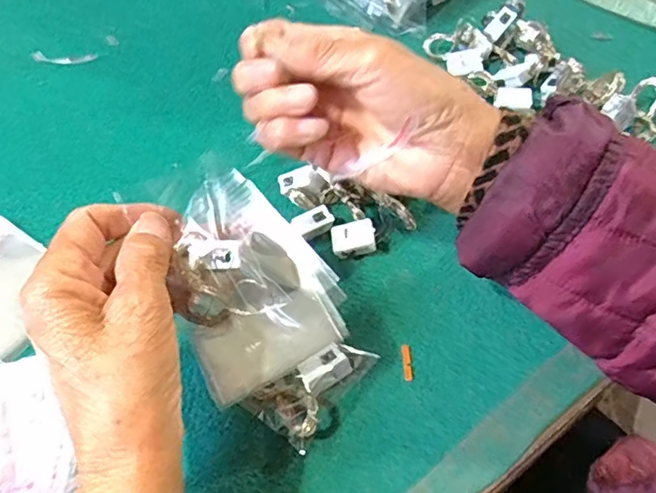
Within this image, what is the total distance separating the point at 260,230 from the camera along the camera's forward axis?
0.293 meters

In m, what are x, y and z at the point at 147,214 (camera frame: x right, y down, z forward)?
(-0.088, -0.015, 0.262)

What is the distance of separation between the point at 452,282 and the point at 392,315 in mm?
45

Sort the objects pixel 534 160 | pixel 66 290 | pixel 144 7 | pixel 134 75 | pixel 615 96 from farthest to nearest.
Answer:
pixel 144 7, pixel 134 75, pixel 615 96, pixel 534 160, pixel 66 290

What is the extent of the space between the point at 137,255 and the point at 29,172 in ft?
0.751

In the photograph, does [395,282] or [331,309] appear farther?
[395,282]

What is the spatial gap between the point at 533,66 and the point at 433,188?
0.211 meters

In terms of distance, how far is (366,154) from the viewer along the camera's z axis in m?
0.277

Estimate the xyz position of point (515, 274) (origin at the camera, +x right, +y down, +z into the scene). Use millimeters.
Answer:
(95, 14, 273)

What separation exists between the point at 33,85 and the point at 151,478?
39.2 centimetres

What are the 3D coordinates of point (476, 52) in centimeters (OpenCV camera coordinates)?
(12.3, -16.0, 44.4)

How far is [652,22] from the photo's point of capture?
493mm

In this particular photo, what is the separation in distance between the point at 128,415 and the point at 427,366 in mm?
169

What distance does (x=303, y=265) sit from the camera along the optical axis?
285 mm

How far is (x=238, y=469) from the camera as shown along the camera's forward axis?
10.84 inches

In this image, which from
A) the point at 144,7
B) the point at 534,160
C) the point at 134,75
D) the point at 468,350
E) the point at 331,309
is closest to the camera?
the point at 534,160

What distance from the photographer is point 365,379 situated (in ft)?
0.985

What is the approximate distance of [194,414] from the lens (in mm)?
290

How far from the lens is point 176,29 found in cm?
50.4

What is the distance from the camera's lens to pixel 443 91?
0.808 ft

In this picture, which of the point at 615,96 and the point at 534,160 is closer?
the point at 534,160

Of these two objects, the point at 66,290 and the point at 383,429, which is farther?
the point at 383,429

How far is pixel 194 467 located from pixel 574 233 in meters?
0.222
